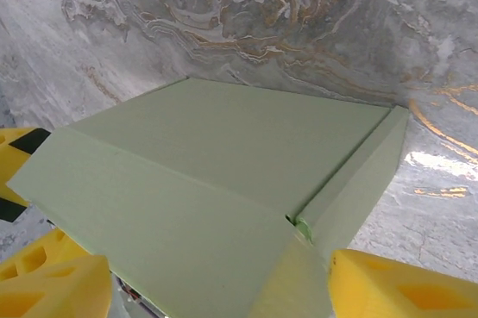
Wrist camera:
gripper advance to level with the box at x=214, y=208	0.02 meters
